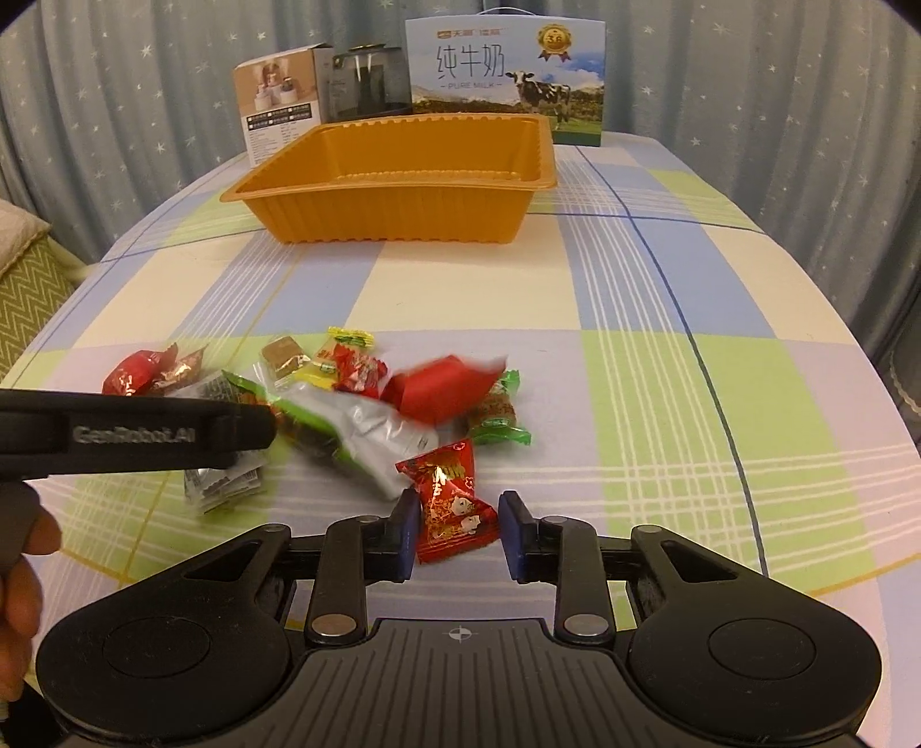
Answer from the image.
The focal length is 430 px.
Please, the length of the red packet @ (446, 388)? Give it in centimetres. 5.0 centimetres.
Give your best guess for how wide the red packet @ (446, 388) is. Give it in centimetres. 2.5 centimetres.
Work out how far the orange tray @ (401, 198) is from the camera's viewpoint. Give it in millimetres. 291 millimetres.
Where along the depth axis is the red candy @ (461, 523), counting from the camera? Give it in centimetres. 14.6 centimetres.
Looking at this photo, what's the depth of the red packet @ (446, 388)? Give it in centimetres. 17.6 centimetres.
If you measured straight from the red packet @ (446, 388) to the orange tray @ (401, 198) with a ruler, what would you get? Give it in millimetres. 188 millimetres.
